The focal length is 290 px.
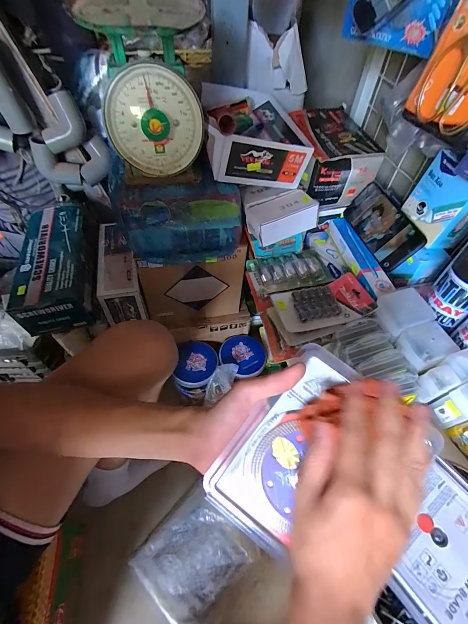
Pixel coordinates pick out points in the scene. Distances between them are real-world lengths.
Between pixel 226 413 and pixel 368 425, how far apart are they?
121 mm

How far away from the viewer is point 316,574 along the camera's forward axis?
0.202 meters

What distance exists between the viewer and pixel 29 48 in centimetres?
53.5

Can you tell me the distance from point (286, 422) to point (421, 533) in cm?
19.6

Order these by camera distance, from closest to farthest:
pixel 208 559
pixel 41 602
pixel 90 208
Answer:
pixel 41 602
pixel 208 559
pixel 90 208

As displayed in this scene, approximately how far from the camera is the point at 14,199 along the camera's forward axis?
679 millimetres

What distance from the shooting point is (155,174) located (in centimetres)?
48.2

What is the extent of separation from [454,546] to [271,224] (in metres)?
0.462

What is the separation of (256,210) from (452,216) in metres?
0.294

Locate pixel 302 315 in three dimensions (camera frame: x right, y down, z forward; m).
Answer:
(0.104, 0.006, 0.446)

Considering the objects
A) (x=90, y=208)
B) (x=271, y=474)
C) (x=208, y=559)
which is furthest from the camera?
(x=90, y=208)

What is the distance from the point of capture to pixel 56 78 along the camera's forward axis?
22.50 inches

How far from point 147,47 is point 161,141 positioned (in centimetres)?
10.4

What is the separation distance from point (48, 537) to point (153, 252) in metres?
0.441

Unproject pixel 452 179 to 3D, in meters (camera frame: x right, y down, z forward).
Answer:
(0.313, -0.189, 0.426)

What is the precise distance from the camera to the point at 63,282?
0.523 m

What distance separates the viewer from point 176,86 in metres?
0.411

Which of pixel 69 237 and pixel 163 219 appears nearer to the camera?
pixel 163 219

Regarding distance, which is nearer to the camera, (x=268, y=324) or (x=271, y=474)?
(x=271, y=474)

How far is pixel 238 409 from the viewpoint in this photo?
0.267 metres

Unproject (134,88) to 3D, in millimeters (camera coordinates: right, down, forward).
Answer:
(-133, -299, 405)

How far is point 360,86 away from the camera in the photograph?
62.8 centimetres

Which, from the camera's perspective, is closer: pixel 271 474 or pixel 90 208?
pixel 271 474
